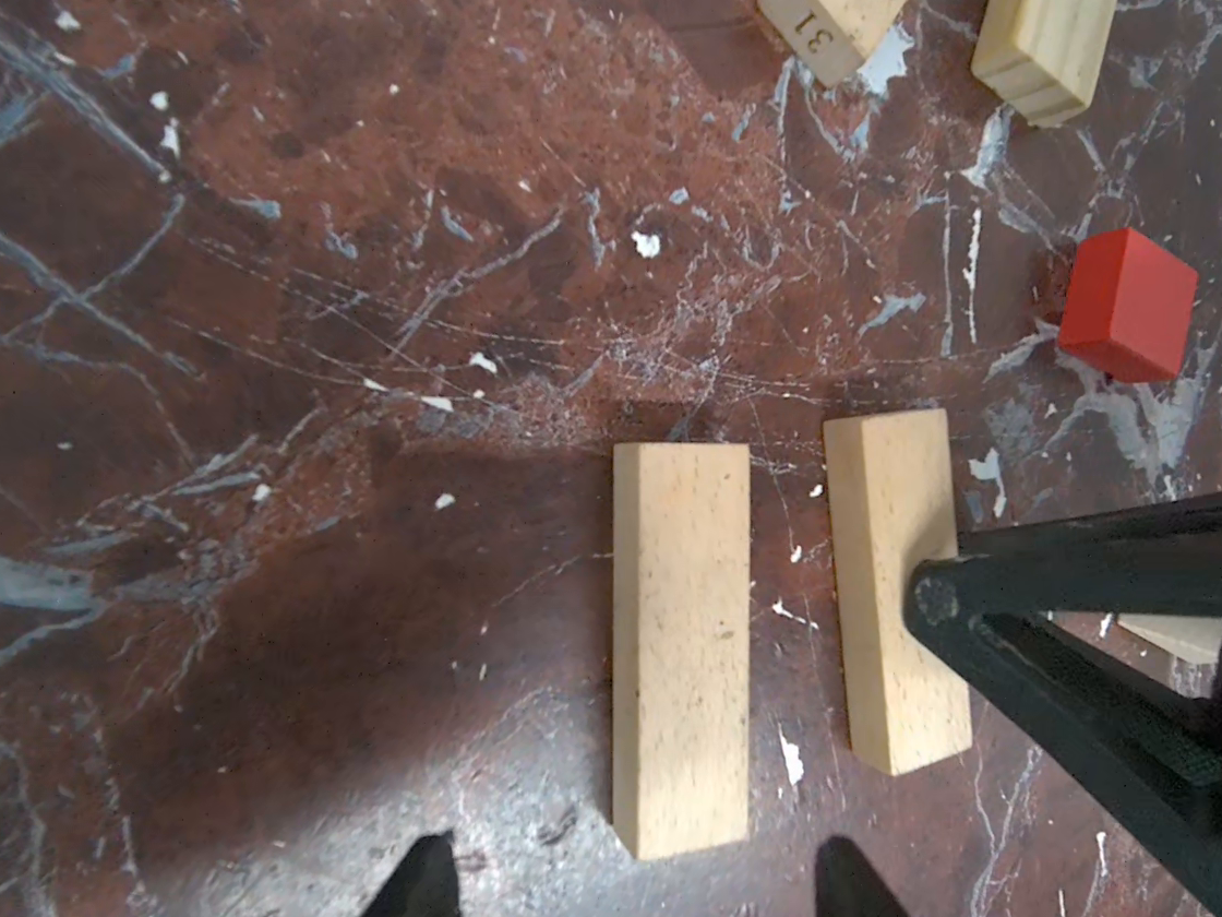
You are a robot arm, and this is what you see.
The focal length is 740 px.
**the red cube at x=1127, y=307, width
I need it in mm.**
35 millimetres.

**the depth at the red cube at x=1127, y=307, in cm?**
19.3 centimetres.

